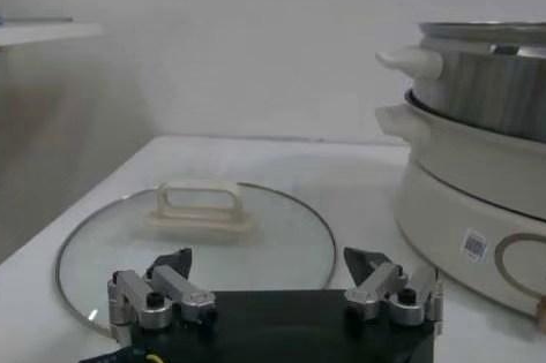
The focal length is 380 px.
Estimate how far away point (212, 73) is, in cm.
70.0
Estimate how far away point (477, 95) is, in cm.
29.1
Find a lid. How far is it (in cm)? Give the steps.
Location: (257, 236)
Edge pixels: (56, 275), (322, 218)
Apparent size = √((322 - 56)² + (275 - 218)²) = 272 px
True size ≈ 28.6 cm
Distance from the camera = focal length × true size / apparent size = 380 × 28.6 / 272 = 40.0 cm
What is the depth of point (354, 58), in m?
0.655
